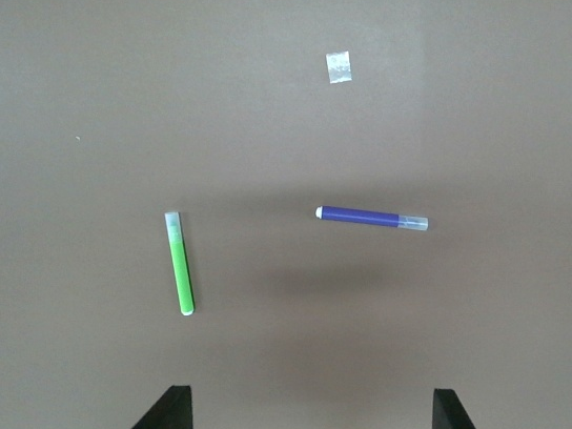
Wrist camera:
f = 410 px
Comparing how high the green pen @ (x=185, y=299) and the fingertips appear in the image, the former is higher.
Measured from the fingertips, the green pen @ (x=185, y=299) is 39.2 centimetres away.
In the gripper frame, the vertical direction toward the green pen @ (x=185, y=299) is down.
